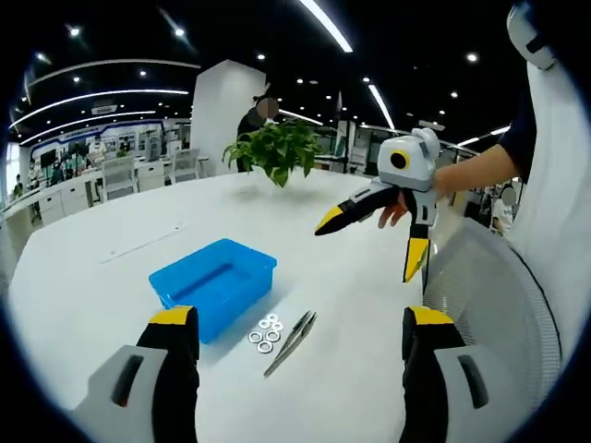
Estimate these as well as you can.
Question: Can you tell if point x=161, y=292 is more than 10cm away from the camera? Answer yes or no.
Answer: yes

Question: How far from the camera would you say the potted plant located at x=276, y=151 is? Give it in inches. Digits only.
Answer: 27.4

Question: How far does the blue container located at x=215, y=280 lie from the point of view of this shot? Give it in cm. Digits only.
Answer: 30.0

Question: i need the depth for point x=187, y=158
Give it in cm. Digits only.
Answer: 241.9

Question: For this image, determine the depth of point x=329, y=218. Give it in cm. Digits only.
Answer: 26.2

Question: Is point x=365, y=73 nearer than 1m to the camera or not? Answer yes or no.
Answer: no

